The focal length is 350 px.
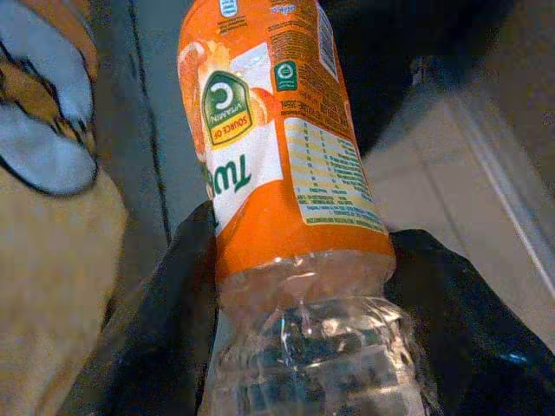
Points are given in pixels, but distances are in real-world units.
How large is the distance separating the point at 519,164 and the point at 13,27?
76.3cm

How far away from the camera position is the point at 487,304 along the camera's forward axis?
2.52 inches

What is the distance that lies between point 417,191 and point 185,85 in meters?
0.655

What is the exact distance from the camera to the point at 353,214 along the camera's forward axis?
78mm

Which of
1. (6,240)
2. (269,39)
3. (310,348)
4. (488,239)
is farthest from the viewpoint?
(488,239)

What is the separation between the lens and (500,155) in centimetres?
67.5

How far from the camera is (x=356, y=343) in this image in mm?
69

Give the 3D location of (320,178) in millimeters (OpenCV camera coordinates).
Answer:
(8, -8, 80)

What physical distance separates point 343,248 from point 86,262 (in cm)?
28.2

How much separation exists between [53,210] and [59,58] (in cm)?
20.4

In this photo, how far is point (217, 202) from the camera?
8.8 centimetres

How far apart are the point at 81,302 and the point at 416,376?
0.284 m

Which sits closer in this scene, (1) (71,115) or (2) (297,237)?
(2) (297,237)

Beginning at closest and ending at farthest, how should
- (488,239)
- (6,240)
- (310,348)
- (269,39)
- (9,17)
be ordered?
(310,348)
(269,39)
(6,240)
(9,17)
(488,239)

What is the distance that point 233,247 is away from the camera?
0.256ft

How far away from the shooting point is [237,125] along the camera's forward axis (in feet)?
0.290

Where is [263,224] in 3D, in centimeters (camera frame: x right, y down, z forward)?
(-0.4, 0.2, 7.5)

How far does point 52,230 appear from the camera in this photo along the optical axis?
0.890 ft

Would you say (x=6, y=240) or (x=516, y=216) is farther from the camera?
(x=516, y=216)

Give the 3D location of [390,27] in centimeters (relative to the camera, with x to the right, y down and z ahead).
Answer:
(14.2, -24.5, 46.4)

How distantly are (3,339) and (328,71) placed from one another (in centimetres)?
25.4

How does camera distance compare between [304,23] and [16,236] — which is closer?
[304,23]

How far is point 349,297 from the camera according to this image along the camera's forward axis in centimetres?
7.3
